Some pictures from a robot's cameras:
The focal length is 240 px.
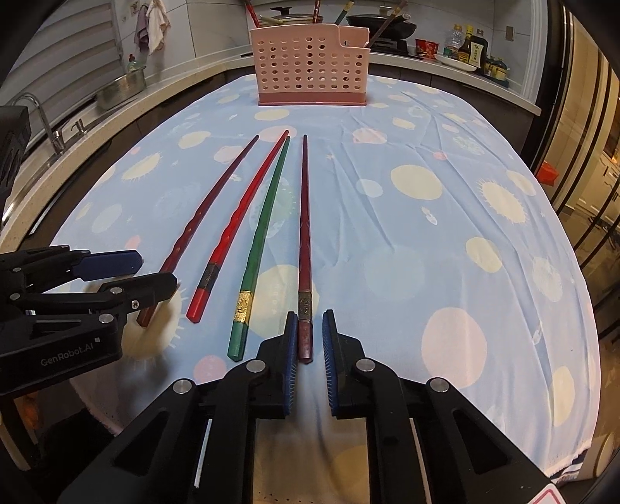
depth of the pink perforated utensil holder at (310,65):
11.0in.
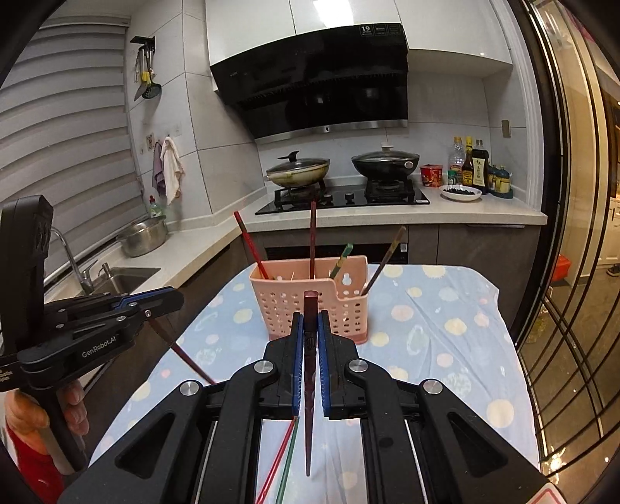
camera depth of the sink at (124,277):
29.3in.
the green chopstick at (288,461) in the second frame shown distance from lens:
8.9in.
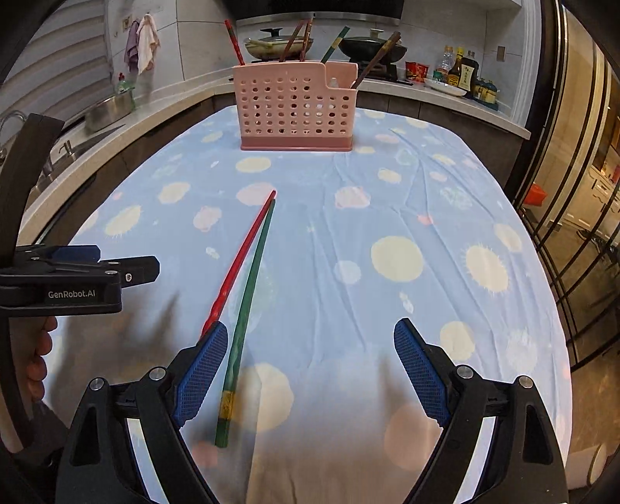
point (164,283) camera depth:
7.4in.
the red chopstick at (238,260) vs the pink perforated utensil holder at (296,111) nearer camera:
The red chopstick.
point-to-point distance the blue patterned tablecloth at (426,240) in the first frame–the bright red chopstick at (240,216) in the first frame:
5.4in.
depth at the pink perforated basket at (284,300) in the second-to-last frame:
15.0in.
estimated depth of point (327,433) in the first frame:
3.6in.
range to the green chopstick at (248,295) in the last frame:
7.2in.
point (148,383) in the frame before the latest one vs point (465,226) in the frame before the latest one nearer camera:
Point (148,383) in the frame before the latest one.
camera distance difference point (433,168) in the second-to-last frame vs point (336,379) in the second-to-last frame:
38.6in.
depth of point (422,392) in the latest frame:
3.1in.
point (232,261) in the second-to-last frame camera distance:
37.1in.
